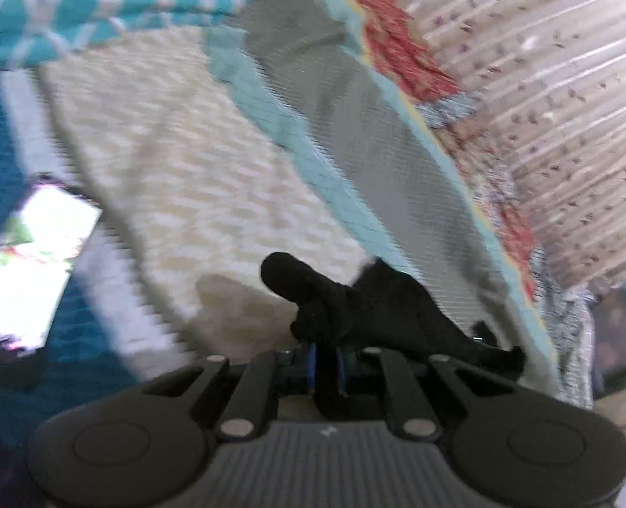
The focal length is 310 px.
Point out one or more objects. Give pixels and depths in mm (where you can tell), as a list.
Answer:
- cream zigzag-patterned blanket [188,194]: 288 mm
- black pants [362,310]
- lit phone screen [43,261]
- grey quilted cover [362,124]: 537 mm

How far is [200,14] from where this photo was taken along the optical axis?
37.7 cm

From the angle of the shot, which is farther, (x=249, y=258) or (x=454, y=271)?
(x=454, y=271)

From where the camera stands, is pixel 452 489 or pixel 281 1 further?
pixel 281 1

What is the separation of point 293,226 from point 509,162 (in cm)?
112.6

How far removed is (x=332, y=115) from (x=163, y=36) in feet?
1.053

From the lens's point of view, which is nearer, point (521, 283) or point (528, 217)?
point (521, 283)

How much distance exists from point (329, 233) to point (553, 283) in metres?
1.171

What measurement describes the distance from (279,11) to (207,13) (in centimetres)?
14.2

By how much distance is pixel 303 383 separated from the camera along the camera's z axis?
0.296 feet

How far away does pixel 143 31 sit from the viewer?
29.9cm

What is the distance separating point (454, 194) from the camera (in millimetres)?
589

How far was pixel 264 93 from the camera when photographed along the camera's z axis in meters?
0.445

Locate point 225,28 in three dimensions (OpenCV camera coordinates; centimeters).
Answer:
(-15.5, -38.7, 41.0)

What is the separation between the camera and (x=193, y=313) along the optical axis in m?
0.241

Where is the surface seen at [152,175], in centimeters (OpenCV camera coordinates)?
(-15.8, -7.8, 26.8)

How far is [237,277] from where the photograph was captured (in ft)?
0.937

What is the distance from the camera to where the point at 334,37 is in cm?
50.6
